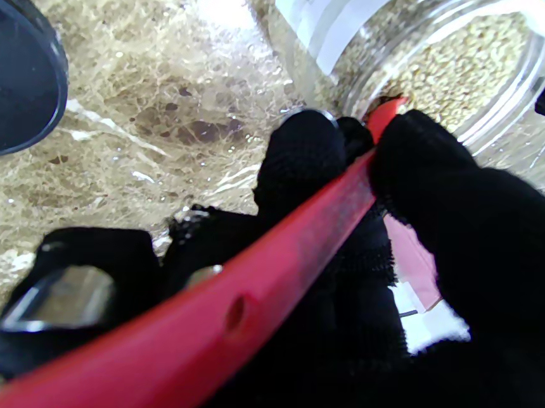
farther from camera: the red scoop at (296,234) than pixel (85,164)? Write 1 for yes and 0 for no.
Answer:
0
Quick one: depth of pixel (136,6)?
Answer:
14.6 centimetres
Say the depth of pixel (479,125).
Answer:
14.4 centimetres
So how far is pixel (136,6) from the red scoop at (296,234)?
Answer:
13.3 centimetres
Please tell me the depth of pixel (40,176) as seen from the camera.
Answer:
20.0 centimetres
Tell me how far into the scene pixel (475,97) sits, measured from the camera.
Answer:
12.9 centimetres
